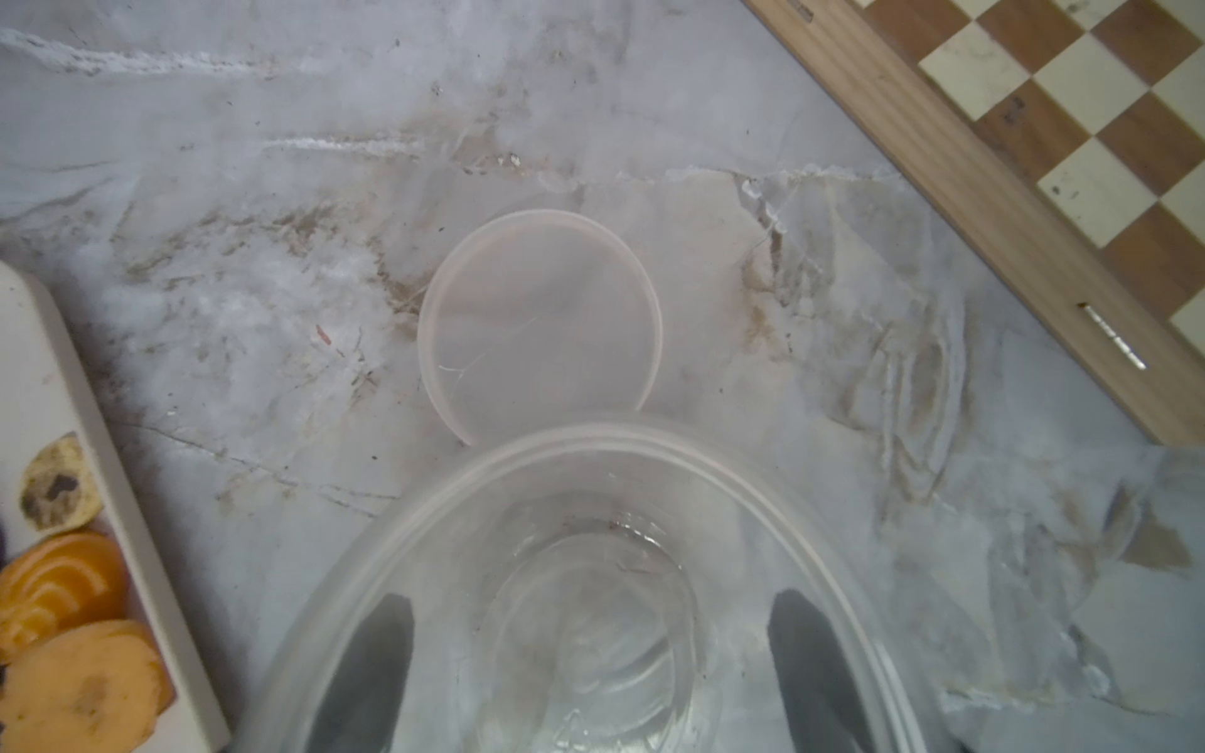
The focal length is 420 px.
the translucent round lid at (541, 315) broader than 0.11 meters
Answer in JSON.

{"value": false}

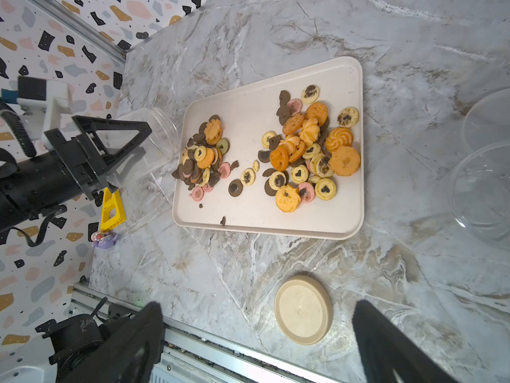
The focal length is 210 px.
the round beige lid broader than 0.15 meters
Answer in JSON.

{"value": false}

